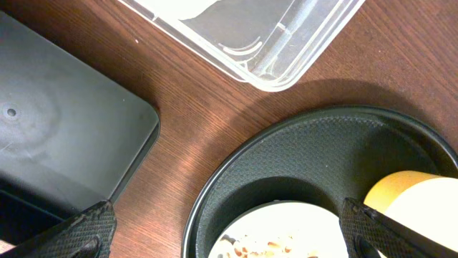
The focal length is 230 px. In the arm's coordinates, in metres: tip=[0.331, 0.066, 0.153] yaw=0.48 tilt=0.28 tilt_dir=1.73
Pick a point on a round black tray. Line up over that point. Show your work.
Round black tray: pixel (315, 160)
Going straight down, the gripper lands at: (215, 131)
Offset right in the image ≈ 0.117 m
Offset up in the image ≈ -0.036 m
Image right, in the arm's axes = (cos(yaw), sin(yaw)) = (cos(0.48), sin(0.48)) = (0.887, 0.462)
Image up, in the arm's axes = (-sin(yaw), cos(yaw)) = (-0.462, 0.887)
Move = offset right · image right + offset up · image up = 0.117 · (0.887, 0.462) + (-0.036) · (-0.462, 0.887) = (0.120, 0.022) m
New position = tip + move = (0.331, 0.066) + (0.120, 0.022) = (0.451, 0.088) m
Distance to move = √(0.120² + 0.022²) = 0.122 m
Lined up before moving (within 0.02 m)? 0.122 ≥ 0.02, so no
